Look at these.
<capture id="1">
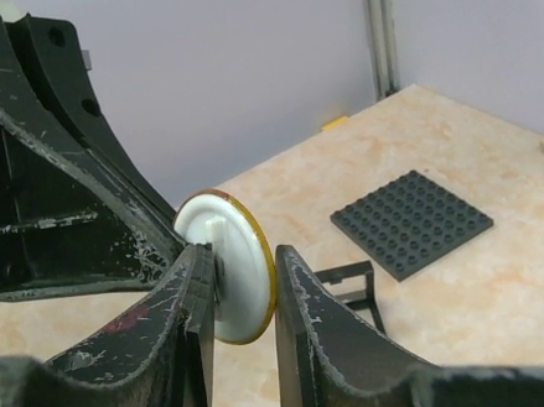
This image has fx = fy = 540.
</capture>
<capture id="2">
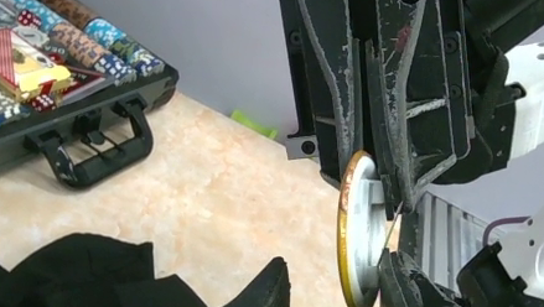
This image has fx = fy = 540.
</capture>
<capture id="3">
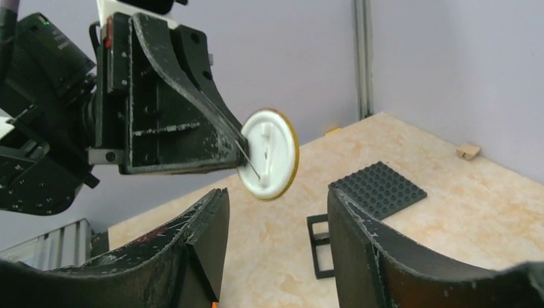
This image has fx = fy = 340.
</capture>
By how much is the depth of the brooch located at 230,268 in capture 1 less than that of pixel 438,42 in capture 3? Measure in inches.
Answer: 19.8
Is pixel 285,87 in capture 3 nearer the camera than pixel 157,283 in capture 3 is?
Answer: no
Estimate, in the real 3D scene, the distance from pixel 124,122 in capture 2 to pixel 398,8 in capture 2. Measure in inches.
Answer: 20.6
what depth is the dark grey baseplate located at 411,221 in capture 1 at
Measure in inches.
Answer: 23.6
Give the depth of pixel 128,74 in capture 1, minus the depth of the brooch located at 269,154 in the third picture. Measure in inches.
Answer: 20.5
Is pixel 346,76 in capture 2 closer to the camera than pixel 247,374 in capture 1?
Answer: yes
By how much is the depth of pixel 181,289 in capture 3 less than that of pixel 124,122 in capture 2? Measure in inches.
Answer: 22.6
